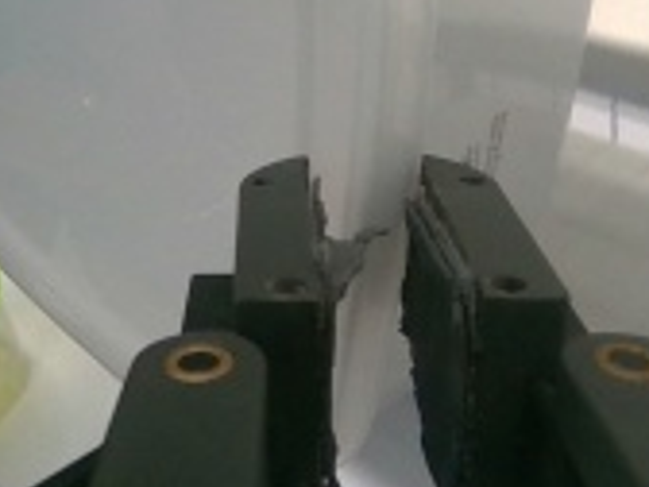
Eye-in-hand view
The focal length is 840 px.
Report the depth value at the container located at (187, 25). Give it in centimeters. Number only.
13.4
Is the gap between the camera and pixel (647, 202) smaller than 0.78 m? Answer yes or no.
Yes
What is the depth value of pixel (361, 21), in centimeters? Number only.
9.6
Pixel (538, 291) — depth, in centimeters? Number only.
7.6
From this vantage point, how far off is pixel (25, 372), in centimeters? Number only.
41.9
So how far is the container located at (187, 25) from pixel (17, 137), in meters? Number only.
0.079
